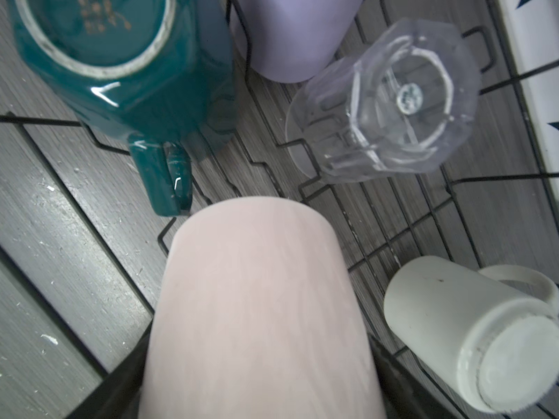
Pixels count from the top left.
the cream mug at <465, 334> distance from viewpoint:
165 mm.
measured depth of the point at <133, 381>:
71 mm.
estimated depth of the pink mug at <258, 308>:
61 mm.
